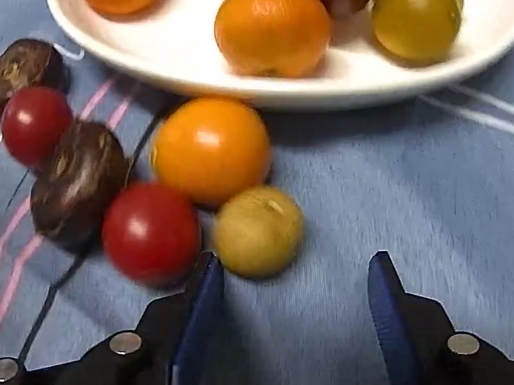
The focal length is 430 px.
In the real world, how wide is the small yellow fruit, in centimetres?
2.7cm
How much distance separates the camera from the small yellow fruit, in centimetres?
11.5cm
